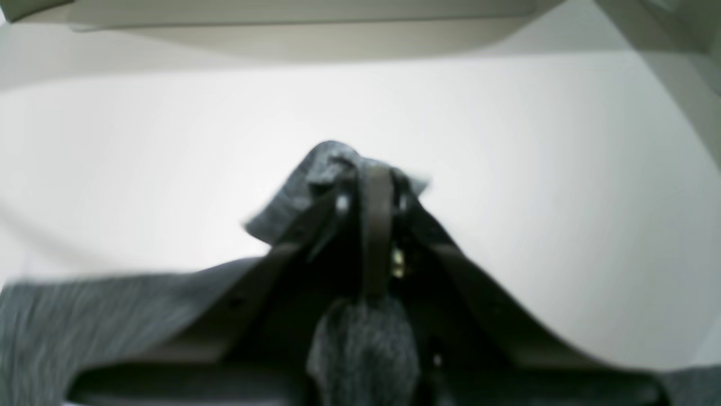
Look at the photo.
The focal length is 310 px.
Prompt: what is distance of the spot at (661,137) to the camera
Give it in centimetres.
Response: 28.8 cm.

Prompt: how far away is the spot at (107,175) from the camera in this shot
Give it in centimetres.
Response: 22.8 cm.

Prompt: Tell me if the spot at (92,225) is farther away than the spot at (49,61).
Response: No.

